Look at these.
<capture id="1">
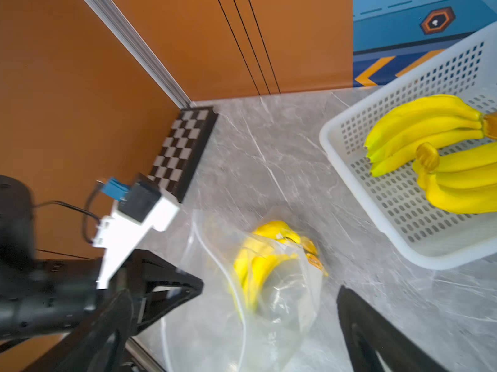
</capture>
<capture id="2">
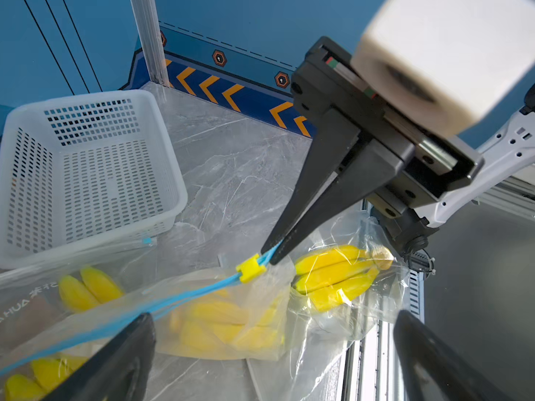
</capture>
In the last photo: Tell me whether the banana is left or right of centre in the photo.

left

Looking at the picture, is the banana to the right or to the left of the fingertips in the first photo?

right

